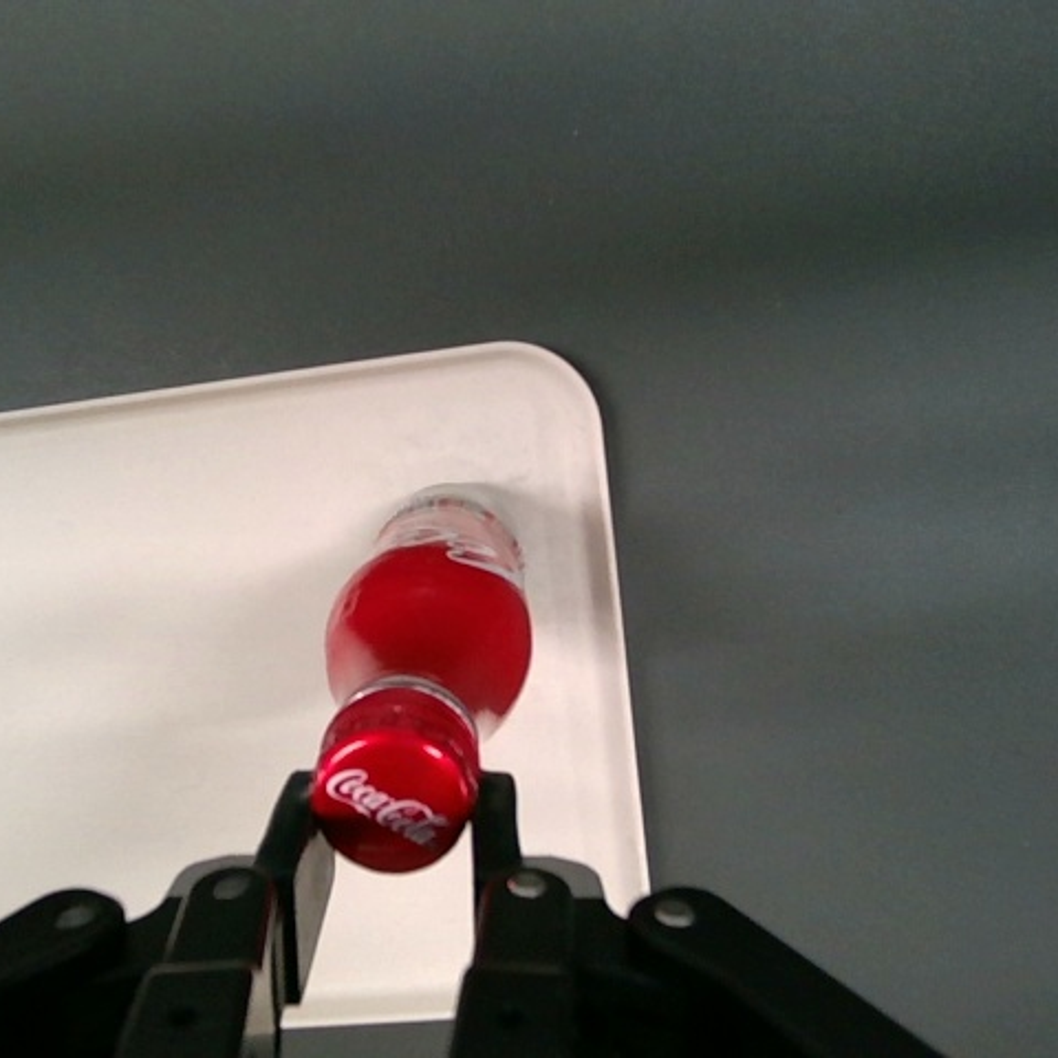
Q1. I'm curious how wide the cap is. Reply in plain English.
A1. Looks like 27mm.

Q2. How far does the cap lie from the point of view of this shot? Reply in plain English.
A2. That's 140mm.

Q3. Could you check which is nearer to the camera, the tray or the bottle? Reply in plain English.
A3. That would be the bottle.

